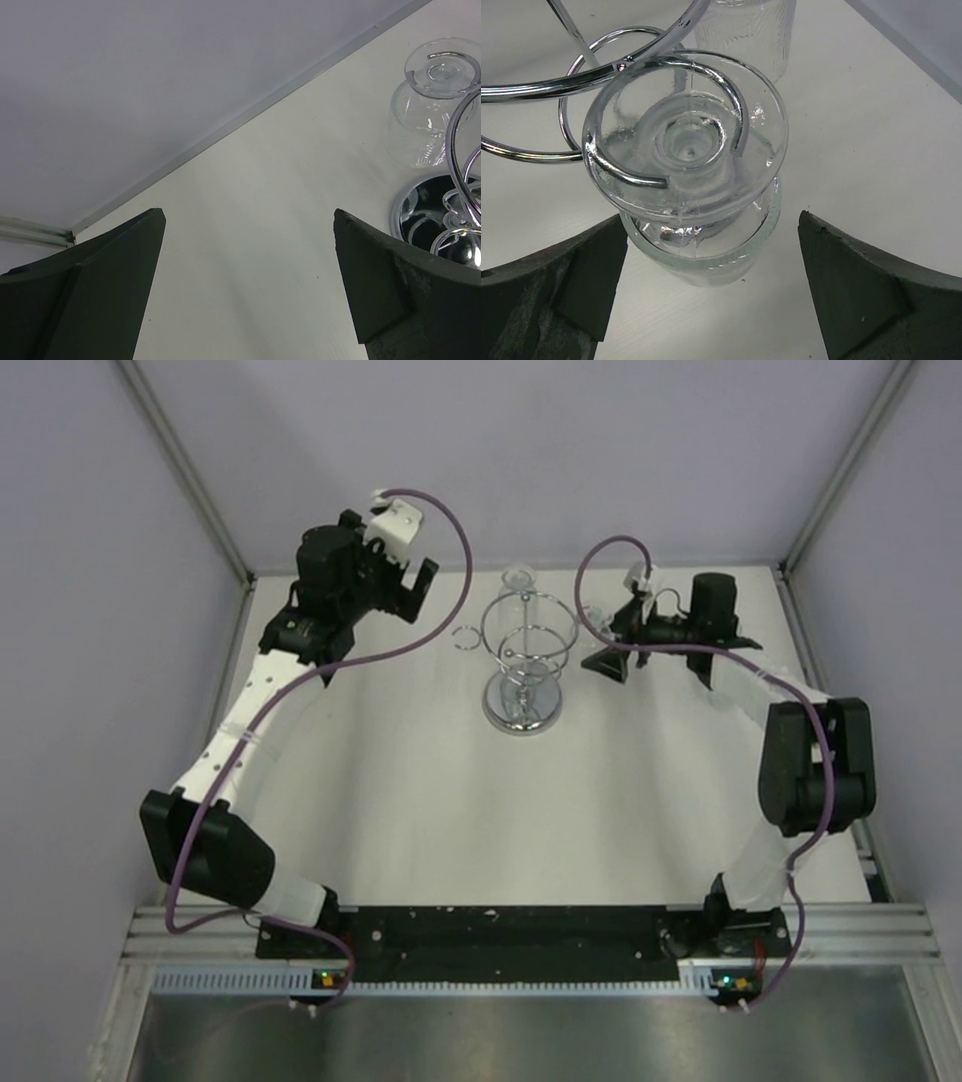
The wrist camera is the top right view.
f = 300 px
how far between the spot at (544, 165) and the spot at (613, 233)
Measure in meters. 0.296 m
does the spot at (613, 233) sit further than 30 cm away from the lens Nope
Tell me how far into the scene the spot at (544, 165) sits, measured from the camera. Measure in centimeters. 36.4 cm
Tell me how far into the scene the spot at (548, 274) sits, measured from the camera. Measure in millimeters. 79 mm
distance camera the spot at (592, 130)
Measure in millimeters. 80 mm
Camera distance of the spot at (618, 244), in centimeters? 13.5 cm
